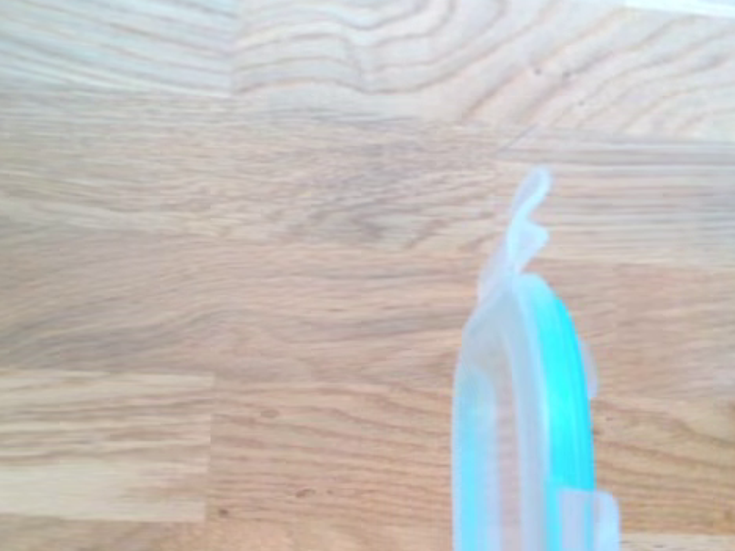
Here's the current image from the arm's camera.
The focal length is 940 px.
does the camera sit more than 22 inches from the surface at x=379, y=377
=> no
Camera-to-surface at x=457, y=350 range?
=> roughly 13.7 inches
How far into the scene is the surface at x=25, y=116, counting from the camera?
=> roughly 13.1 inches
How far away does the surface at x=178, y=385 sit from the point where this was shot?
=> roughly 13.1 inches
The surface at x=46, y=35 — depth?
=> roughly 13.3 inches
